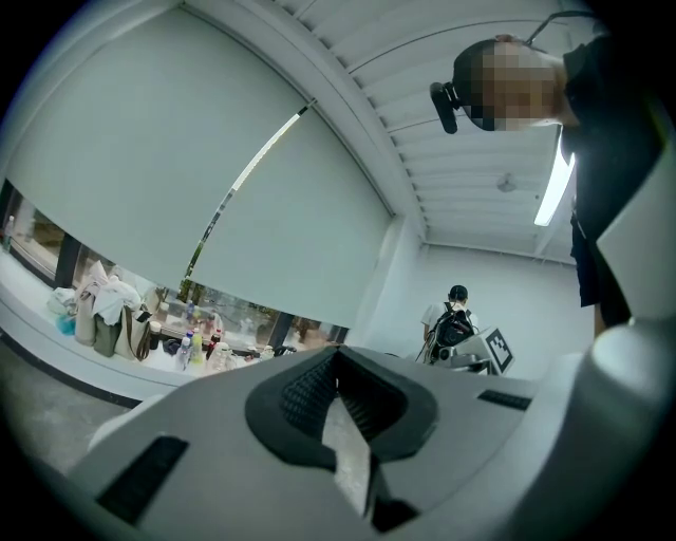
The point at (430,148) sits 132.7 cm from the camera.
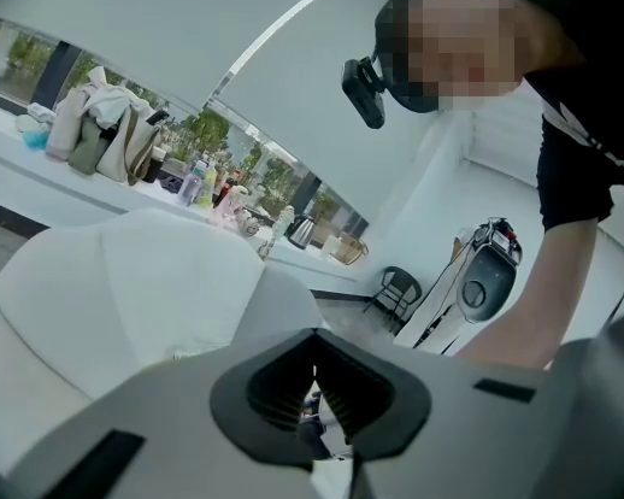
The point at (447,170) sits 198.7 cm from the camera.
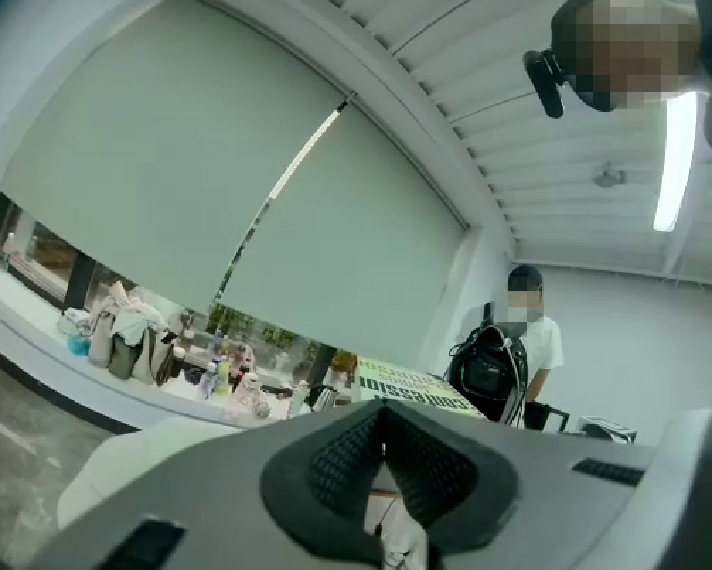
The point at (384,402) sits 9.5 cm from the camera.
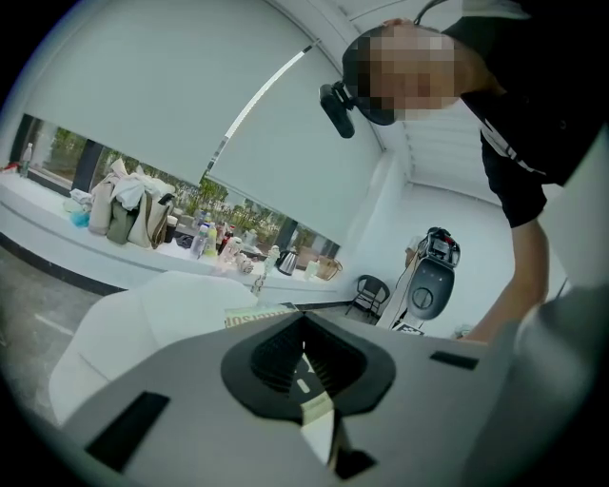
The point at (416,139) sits 163.5 cm from the camera.
